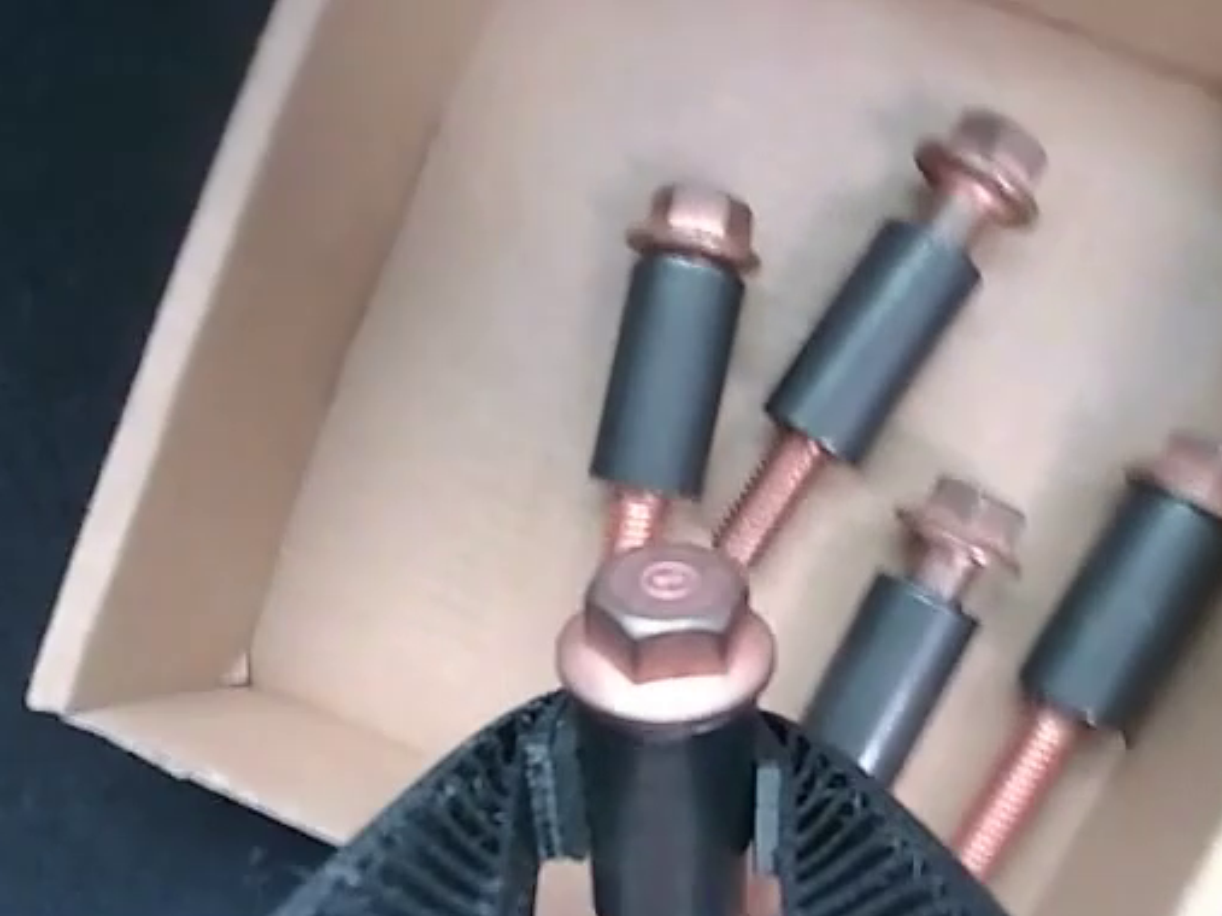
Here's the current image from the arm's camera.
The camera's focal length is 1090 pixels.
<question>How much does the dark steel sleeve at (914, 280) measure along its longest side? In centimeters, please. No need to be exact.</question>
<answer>3 cm</answer>
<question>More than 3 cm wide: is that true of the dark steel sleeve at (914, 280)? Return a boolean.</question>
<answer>False</answer>
